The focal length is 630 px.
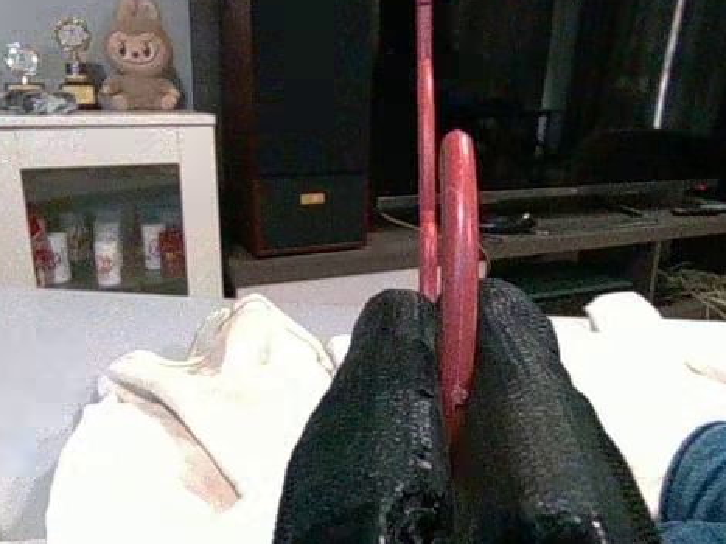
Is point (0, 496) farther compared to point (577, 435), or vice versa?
point (0, 496)

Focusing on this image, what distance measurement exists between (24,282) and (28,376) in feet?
2.051

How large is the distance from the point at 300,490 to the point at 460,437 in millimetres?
20

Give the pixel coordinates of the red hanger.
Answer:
(457, 255)

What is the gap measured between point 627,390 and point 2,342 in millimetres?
535

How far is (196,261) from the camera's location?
1.145 metres

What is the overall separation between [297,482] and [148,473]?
291 millimetres

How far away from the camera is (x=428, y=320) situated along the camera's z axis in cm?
8.3

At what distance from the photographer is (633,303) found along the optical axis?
2.058 ft

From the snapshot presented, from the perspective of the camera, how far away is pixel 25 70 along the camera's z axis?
1.212 meters

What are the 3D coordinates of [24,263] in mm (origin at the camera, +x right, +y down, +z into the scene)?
(-563, -15, 1050)

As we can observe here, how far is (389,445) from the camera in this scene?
0.204 feet

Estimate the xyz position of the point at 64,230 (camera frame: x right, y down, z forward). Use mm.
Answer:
(-540, -76, 1141)

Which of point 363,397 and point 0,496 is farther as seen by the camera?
point 0,496

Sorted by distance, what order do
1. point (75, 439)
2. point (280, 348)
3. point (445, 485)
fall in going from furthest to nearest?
point (280, 348), point (75, 439), point (445, 485)

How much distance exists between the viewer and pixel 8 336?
593mm

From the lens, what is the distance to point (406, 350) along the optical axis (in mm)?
74

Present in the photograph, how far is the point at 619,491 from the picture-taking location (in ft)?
0.199
